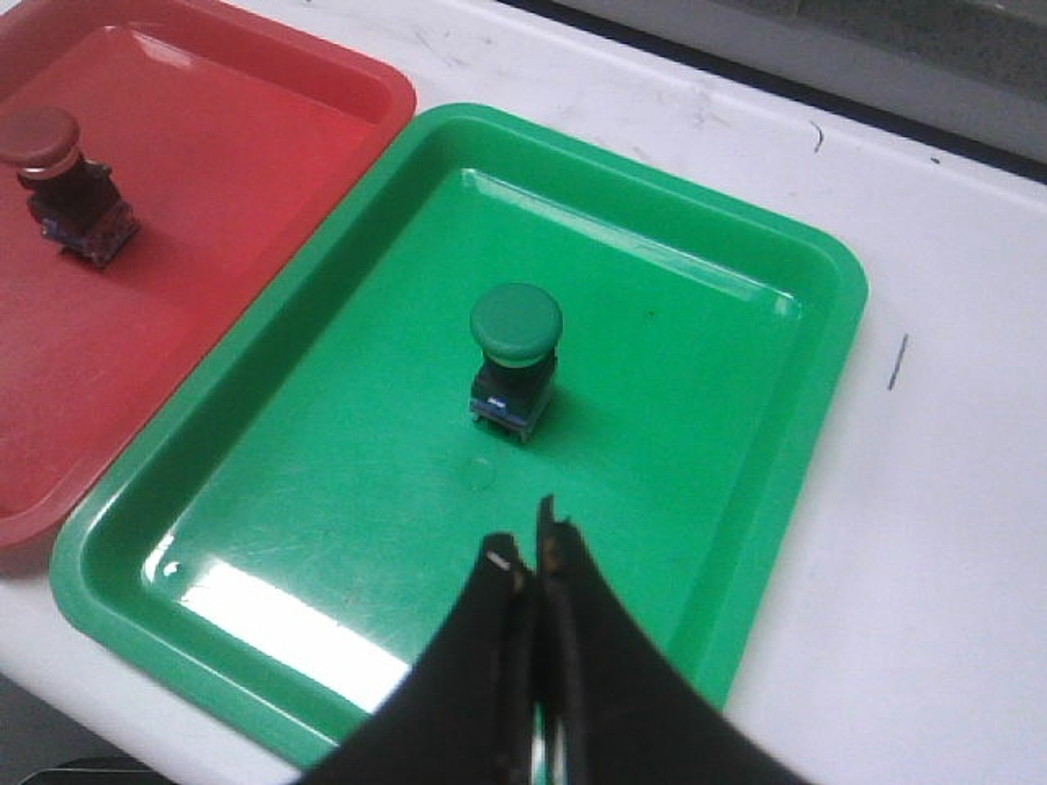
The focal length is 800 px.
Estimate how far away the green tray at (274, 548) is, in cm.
34.4
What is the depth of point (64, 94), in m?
0.490
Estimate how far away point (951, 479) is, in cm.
37.9
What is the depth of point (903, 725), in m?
0.322
